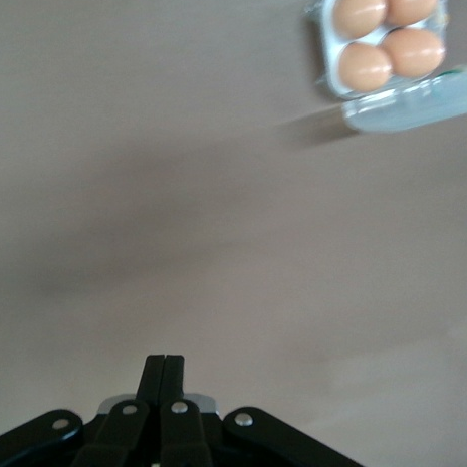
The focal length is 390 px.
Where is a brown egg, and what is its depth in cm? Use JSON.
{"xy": [415, 50], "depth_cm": 35.2}
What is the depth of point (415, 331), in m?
0.522
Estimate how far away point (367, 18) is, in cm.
34.0
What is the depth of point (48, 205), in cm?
44.4
